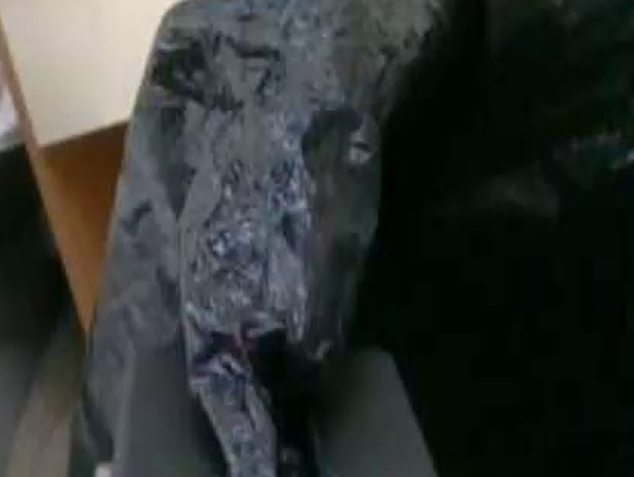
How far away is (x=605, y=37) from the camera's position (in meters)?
0.19

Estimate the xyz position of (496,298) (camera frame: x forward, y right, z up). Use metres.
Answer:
(0.214, 0.047, -0.013)

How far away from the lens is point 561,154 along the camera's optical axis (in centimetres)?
20.0

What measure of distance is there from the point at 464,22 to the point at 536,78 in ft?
0.10

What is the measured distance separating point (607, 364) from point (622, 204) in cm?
3.8

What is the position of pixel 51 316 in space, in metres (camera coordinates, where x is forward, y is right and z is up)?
(0.985, -0.365, -0.079)

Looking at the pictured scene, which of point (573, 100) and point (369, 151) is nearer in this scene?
point (369, 151)

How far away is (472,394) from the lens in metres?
0.22

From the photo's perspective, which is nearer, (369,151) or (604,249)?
(369,151)

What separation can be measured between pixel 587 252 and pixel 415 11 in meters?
0.10

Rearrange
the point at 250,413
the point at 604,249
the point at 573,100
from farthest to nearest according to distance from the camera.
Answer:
1. the point at 604,249
2. the point at 573,100
3. the point at 250,413

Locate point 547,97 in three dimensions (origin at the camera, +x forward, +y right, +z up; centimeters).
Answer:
(18.7, 5.1, 2.4)

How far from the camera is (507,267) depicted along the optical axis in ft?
0.69

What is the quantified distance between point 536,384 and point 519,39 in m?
0.09

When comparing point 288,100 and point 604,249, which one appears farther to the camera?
point 604,249

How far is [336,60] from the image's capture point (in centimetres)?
11.9

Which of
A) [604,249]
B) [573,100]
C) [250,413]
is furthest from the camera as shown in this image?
[604,249]

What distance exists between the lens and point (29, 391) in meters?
0.89

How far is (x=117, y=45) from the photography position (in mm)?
664

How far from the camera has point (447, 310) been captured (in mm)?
209

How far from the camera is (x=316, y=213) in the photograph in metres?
0.11

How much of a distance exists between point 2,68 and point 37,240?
32.3cm

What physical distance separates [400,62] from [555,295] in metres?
0.11
